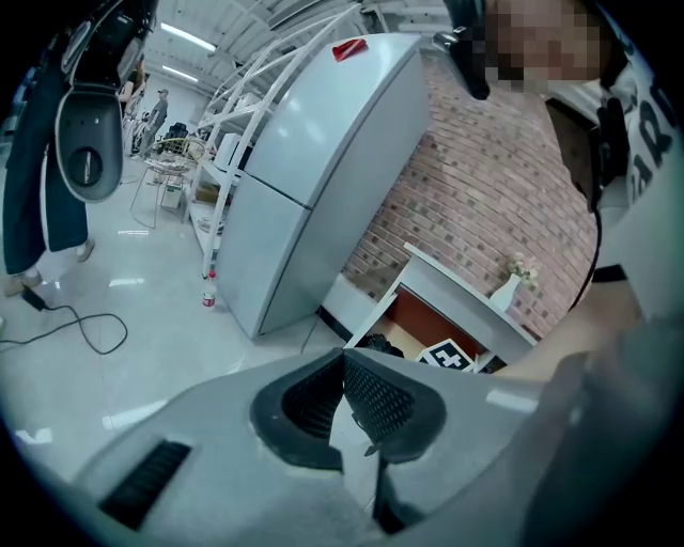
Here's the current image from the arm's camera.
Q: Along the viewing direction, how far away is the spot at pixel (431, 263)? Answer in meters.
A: 0.324 meters
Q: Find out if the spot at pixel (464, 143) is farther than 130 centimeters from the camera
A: nope
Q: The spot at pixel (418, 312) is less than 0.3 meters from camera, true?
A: nope
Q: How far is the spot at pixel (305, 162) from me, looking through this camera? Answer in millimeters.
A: 455 millimeters
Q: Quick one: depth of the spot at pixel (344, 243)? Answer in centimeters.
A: 84.6 centimeters
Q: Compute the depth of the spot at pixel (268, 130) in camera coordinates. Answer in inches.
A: 21.2 inches
